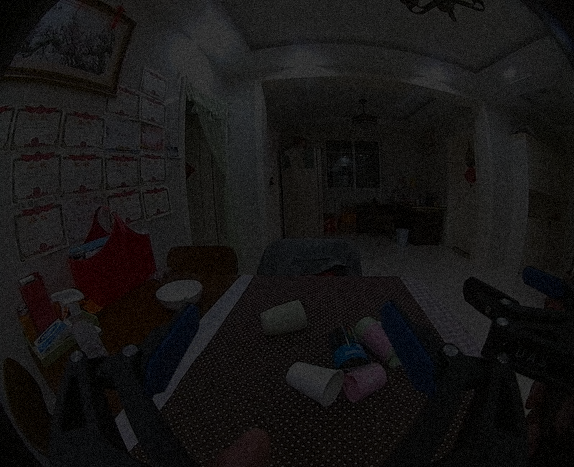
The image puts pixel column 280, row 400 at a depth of 0.33 meters.
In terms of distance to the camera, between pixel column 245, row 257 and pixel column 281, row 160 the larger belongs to pixel column 281, row 160.
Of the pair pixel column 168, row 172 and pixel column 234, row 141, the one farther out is pixel column 234, row 141.
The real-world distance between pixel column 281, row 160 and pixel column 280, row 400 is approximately 3.89 meters.
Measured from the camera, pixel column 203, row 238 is 2.44 meters away.
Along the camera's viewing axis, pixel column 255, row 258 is 2.62 meters out.
